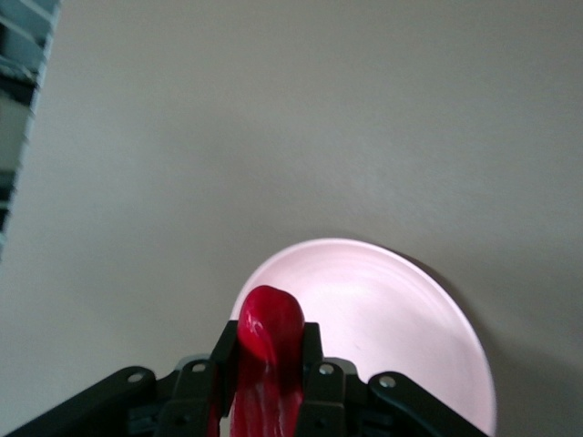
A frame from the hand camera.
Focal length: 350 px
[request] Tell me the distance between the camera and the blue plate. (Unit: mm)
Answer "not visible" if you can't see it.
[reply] not visible
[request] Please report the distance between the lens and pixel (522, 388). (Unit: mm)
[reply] Roughly 222 mm from the viewpoint.
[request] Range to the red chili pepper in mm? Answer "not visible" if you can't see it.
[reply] Depth: 131 mm.
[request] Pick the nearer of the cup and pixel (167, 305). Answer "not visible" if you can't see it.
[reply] not visible
